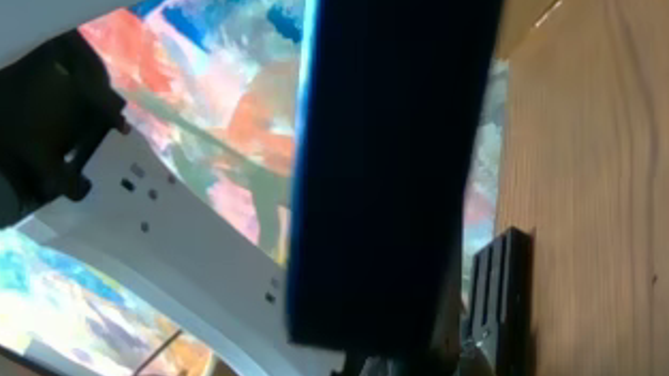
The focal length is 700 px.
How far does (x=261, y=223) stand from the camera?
1353 mm

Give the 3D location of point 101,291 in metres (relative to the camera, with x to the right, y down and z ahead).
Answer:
(-0.524, 0.233, 1.653)

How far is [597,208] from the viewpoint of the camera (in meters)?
0.55

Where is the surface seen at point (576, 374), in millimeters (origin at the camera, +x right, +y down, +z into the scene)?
(170, 131, 478)

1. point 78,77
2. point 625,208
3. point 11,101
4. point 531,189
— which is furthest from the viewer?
point 531,189

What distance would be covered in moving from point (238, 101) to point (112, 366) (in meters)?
1.05

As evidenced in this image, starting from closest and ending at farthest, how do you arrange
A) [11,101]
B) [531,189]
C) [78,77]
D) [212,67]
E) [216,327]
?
[11,101] < [78,77] < [216,327] < [531,189] < [212,67]

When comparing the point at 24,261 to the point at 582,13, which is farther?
the point at 24,261

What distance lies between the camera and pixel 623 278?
18.86 inches

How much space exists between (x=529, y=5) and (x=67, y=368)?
1392mm

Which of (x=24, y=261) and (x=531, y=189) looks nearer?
(x=531, y=189)

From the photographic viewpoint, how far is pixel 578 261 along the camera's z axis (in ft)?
1.77

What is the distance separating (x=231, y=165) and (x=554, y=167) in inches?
28.10

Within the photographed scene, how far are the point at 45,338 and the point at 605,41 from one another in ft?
5.34

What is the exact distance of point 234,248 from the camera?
0.41m

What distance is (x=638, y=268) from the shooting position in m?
0.47

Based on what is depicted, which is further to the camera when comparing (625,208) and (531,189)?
(531,189)

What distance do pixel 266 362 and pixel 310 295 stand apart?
0.38 m

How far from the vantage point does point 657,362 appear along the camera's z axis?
412 millimetres

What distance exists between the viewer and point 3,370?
1.71 metres

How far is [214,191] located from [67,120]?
973 millimetres

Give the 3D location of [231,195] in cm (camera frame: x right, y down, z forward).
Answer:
(-18.6, 1.2, 131.6)

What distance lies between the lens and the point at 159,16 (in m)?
1.05
